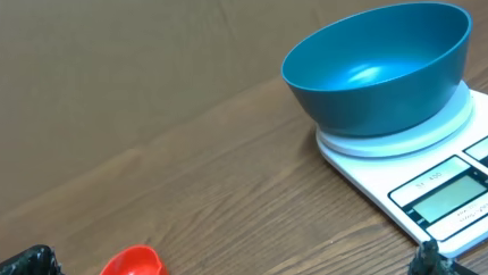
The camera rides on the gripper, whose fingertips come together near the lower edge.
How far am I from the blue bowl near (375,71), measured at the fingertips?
36.2 centimetres
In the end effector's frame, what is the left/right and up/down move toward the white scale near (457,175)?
Right 16.8 centimetres, down 7.8 centimetres
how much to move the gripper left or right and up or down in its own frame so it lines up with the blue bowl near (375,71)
Right 15.1 centimetres, down 4.2 centimetres
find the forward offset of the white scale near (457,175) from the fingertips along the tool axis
16.7 centimetres
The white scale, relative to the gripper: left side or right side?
Right
